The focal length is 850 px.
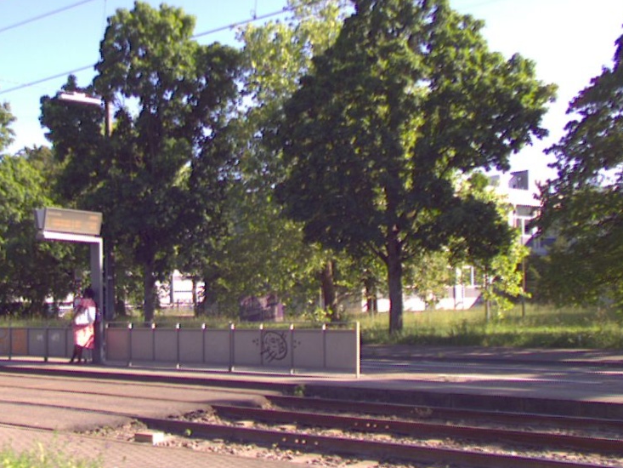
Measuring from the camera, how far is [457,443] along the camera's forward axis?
386 inches

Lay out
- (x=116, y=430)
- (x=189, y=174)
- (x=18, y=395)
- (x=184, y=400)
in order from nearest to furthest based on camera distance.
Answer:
(x=116, y=430) < (x=184, y=400) < (x=18, y=395) < (x=189, y=174)

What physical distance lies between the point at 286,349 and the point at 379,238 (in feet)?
40.7

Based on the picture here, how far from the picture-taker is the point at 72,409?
11.4 meters

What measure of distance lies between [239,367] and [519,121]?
1578 cm

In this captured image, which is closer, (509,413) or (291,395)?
(509,413)

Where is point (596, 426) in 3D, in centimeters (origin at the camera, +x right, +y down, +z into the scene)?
(337, 227, 1084)

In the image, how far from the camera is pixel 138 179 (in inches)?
1339

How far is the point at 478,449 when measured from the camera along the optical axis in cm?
934

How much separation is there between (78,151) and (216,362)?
1969 centimetres

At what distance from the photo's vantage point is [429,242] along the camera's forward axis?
28.5 metres

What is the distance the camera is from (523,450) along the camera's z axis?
9.35m

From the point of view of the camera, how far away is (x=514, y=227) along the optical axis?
32.2 meters

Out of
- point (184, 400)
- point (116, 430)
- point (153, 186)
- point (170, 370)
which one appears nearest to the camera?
point (116, 430)

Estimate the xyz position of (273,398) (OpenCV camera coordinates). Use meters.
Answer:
(-0.60, 2.50, 13.24)

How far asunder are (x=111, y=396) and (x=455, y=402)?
528 centimetres

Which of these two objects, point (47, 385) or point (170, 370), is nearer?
point (47, 385)

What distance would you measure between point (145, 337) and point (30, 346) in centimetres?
401

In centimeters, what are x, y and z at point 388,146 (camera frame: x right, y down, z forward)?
(230, -263, 2796)

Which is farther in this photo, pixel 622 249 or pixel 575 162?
pixel 622 249

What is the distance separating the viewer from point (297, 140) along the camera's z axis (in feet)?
92.7

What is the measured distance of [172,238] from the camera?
3705 centimetres

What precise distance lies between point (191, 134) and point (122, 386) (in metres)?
23.2
